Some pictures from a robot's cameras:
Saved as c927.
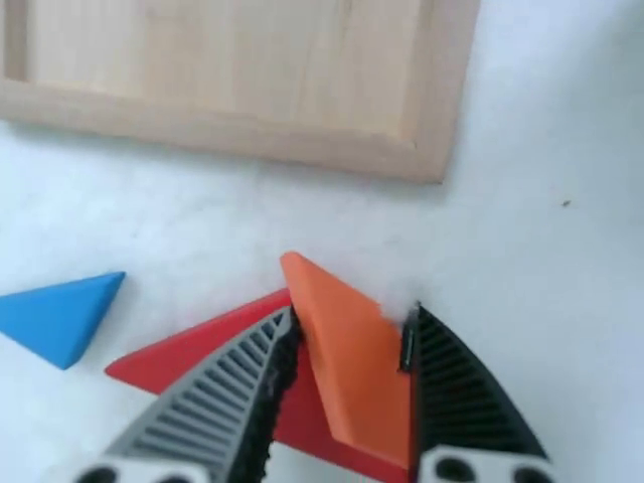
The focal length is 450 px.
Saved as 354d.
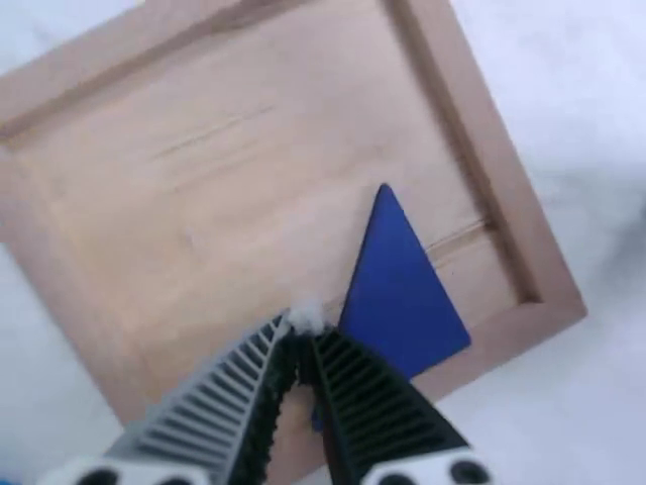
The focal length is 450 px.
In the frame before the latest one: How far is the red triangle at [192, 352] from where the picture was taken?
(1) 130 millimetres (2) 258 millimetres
1
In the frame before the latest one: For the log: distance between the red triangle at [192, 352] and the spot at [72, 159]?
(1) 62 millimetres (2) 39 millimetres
1
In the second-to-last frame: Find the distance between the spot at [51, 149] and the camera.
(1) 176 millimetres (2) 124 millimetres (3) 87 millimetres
2
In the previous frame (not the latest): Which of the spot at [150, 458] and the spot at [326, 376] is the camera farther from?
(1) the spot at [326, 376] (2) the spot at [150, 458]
1
